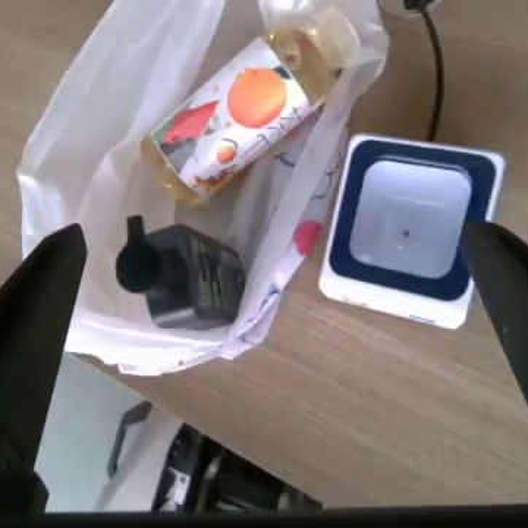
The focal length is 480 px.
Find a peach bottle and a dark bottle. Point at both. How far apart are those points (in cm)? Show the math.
Peach bottle: at (233, 119), depth ≈ 34.1 cm
Dark bottle: at (187, 275), depth ≈ 28.9 cm
Gap across the image ≈ 11.3 cm
Depth gap = 34.1 − 28.9 = 5.2 cm
Total distance = √(gap across the image² + depth gap²) = √(11.3² + 5.2²) = 12.4 cm
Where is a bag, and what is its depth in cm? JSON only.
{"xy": [65, 175], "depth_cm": 38.1}
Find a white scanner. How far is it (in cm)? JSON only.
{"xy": [408, 228], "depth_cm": 29.3}
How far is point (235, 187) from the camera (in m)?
0.387
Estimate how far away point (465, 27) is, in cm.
35.1
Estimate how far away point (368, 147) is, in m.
0.299
